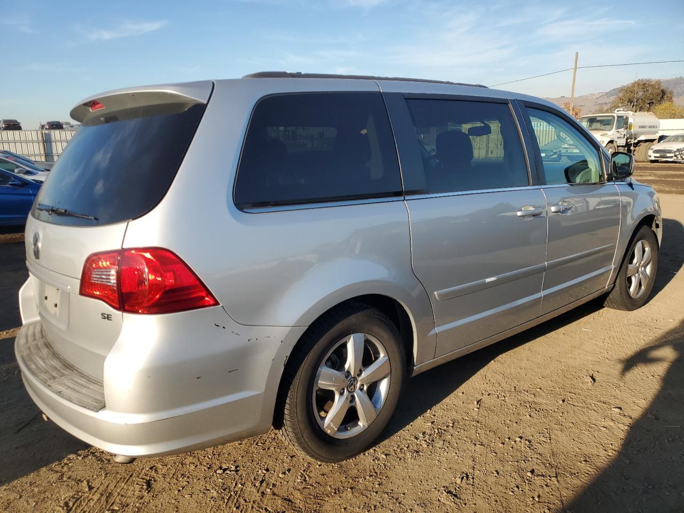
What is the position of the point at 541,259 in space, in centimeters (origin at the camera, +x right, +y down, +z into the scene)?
(131, 2, 336)

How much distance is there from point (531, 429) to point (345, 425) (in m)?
1.06

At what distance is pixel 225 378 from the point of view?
2031 millimetres

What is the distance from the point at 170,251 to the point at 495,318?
2079 millimetres

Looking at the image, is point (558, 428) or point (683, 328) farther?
point (683, 328)

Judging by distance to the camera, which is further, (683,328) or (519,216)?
(683,328)

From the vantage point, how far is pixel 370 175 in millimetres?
2553

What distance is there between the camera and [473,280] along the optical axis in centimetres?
293

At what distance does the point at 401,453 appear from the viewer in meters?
2.65

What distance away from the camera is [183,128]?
6.81ft

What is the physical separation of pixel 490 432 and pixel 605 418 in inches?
27.1

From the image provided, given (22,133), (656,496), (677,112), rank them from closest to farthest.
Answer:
(656,496) → (22,133) → (677,112)

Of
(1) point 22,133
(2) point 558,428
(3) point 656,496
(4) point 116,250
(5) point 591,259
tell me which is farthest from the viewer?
(1) point 22,133

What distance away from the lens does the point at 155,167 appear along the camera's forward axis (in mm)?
2008

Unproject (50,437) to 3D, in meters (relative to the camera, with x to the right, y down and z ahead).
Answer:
(-1.60, 0.99, 2.81)

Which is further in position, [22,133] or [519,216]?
[22,133]

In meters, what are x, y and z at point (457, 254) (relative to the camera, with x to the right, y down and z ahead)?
(0.63, -0.01, 2.79)

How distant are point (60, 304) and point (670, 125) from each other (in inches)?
1768

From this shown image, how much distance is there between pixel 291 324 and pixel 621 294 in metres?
3.50

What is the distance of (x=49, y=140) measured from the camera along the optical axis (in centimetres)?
2455

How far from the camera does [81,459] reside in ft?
8.62

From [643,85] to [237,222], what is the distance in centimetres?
8136

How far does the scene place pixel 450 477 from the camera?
2449 mm
